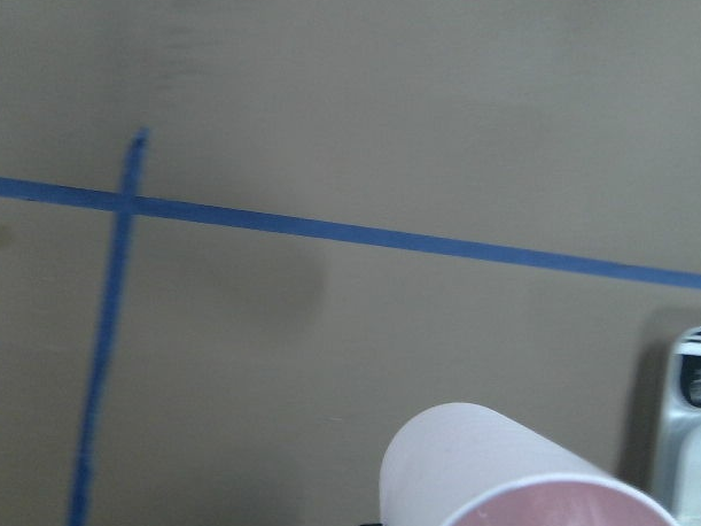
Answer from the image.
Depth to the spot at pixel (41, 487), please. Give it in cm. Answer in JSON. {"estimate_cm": 28.3}
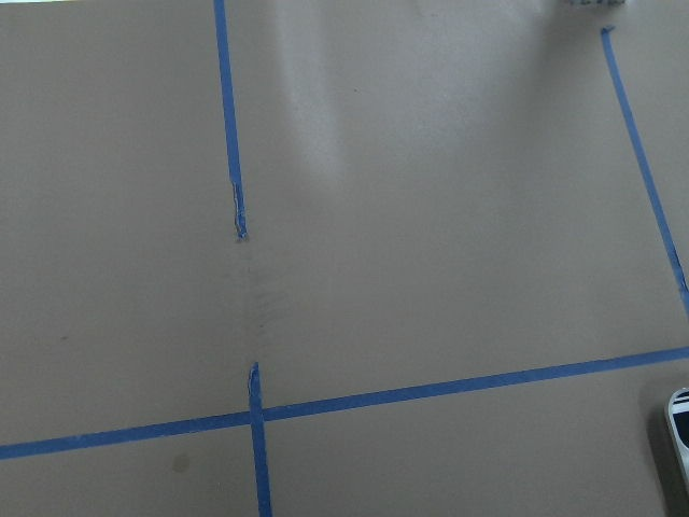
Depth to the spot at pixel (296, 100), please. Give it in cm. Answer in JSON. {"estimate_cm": 47.5}
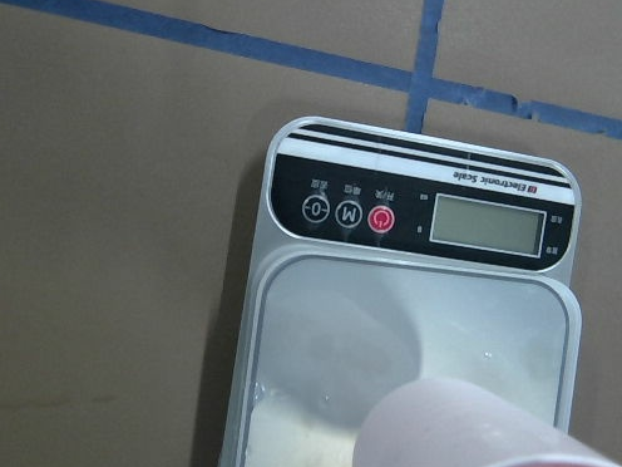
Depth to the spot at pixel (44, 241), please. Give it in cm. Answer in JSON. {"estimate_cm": 25.1}
